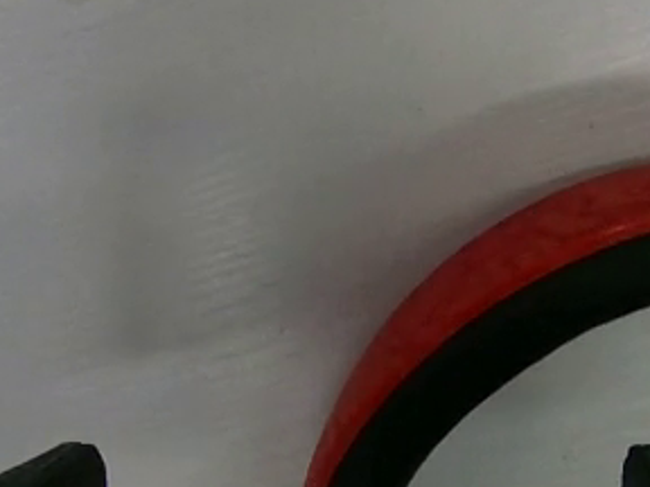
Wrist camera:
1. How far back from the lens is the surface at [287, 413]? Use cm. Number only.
18.1
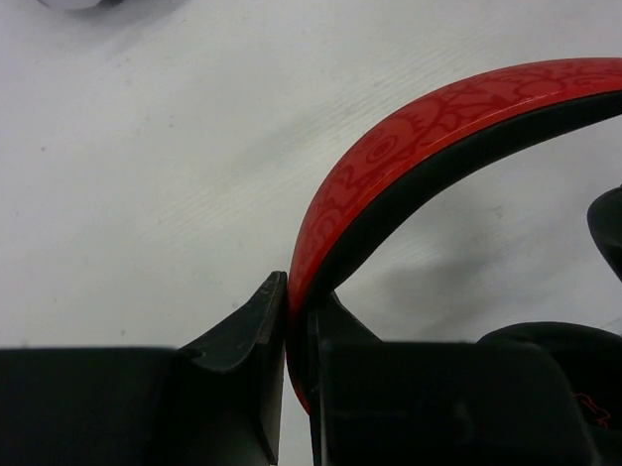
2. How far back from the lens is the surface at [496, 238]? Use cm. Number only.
28.3
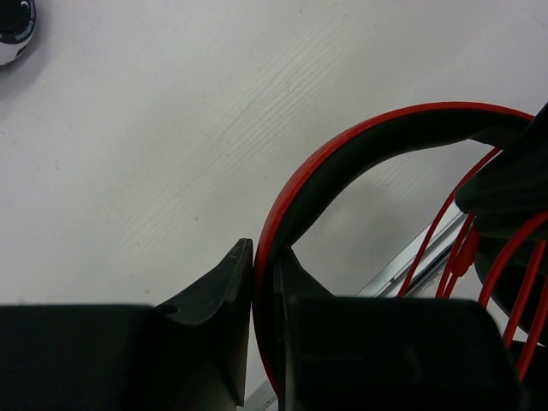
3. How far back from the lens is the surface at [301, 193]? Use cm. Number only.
12.2
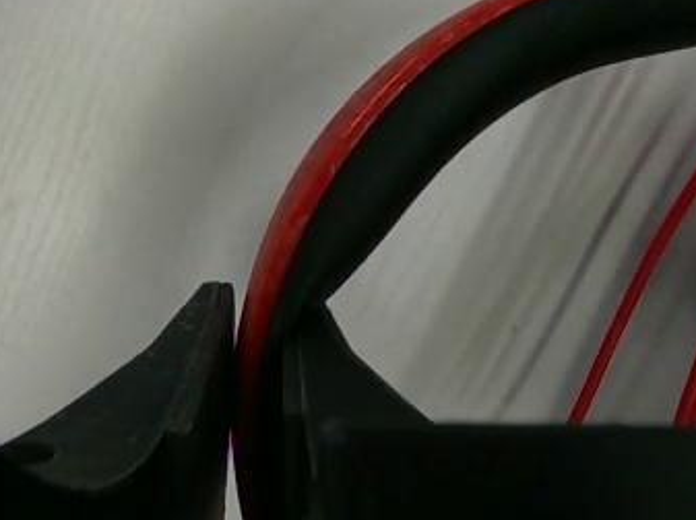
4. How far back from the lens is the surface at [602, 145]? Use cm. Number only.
21.4
